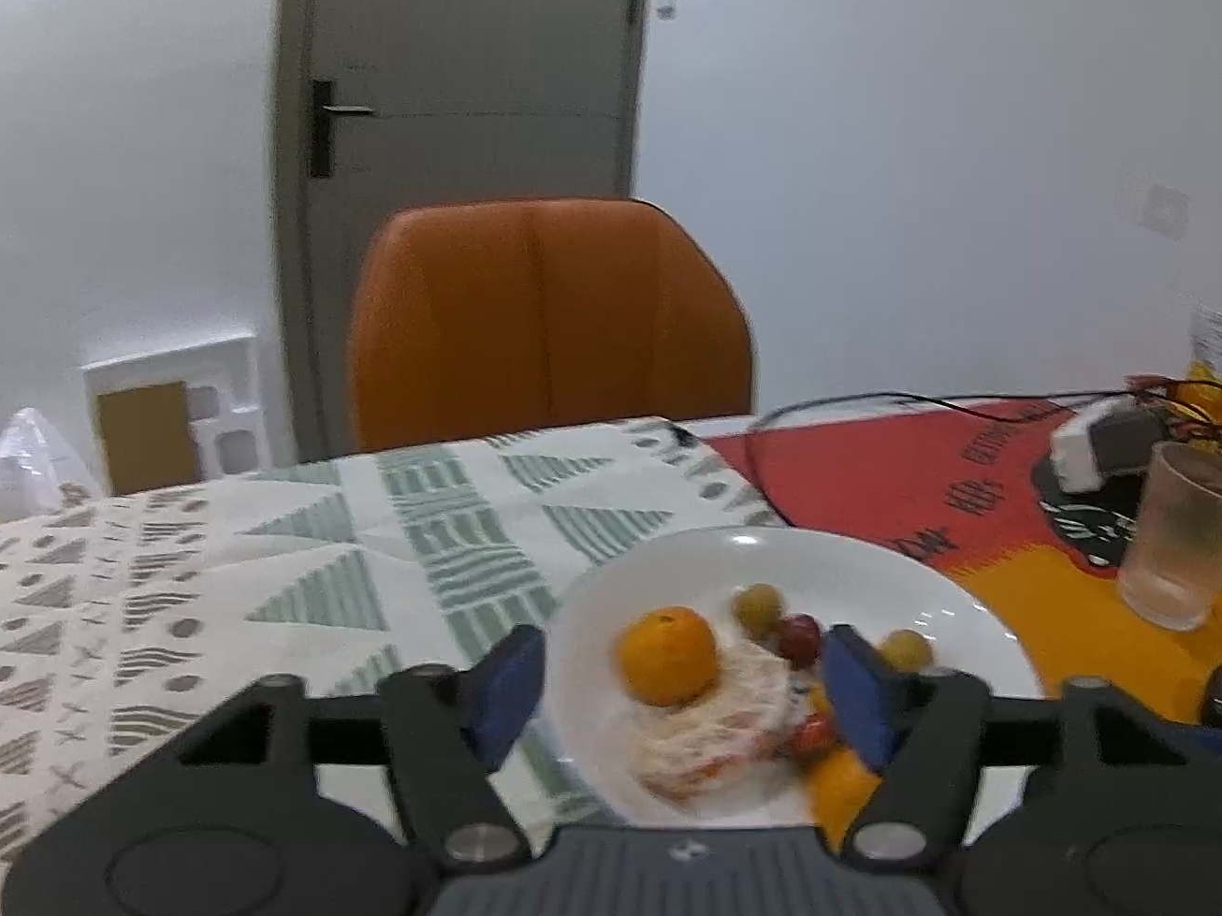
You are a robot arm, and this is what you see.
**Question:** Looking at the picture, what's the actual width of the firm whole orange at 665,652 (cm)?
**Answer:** about 4.1 centimeters

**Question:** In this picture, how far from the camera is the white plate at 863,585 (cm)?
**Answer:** about 33.8 centimeters

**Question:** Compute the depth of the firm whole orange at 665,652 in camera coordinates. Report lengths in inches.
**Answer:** about 10.9 inches

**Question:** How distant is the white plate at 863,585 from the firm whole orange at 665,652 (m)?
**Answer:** about 0.116 meters

